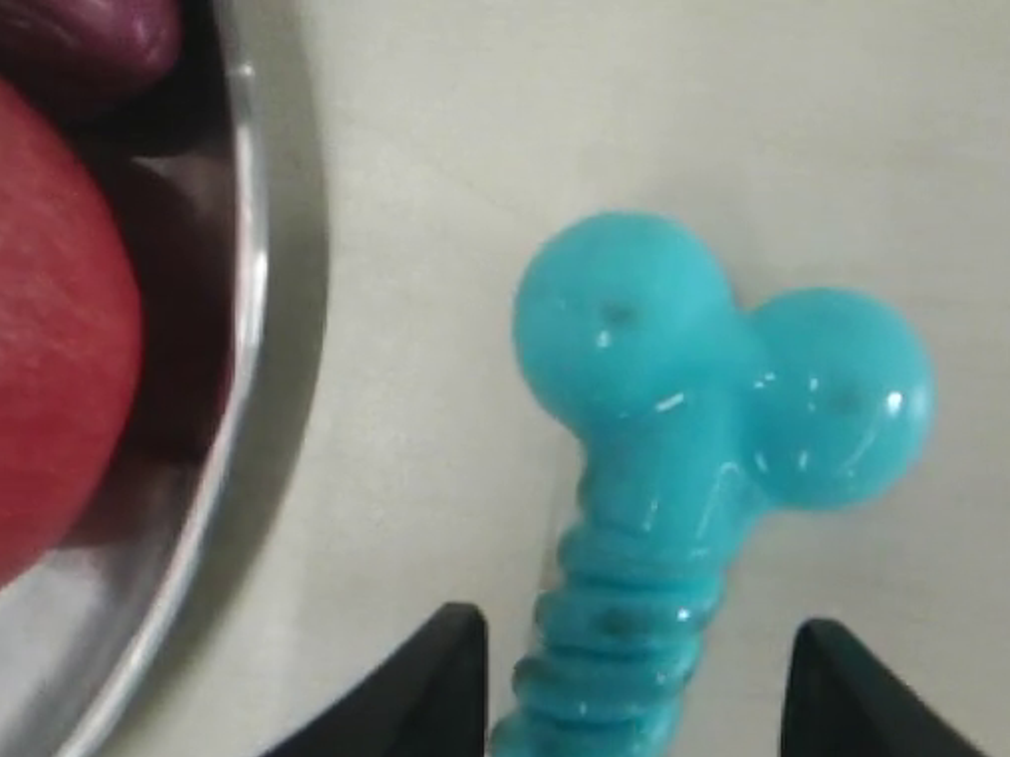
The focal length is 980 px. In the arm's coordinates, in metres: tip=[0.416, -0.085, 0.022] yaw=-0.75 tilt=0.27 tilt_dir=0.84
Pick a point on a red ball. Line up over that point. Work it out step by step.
Red ball: at (42, 339)
Where the gripper would land: (628, 694)
Error right in the picture ≈ -0.062 m
Error up in the picture ≈ 0.045 m
Picture right, in the arm's axes = (cos(yaw), sin(yaw)) = (cos(-0.75), sin(-0.75)) = (0.732, -0.682)
Picture up, in the arm's axes = (-sin(yaw), cos(yaw)) = (0.682, 0.732)
Move = error right × picture right + error up × picture up = -0.062 × (0.732, -0.682) + 0.045 × (0.682, 0.732) = (-0.015, 0.075) m
Goal = tip + move = (0.416, -0.085) + (-0.015, 0.075) = (0.401, -0.010) m
Distance to move = √((-0.015)² + 0.075²) = 0.076 m
Lined up before the move (within 0.02 m)? 0.076 ≥ 0.02, so no
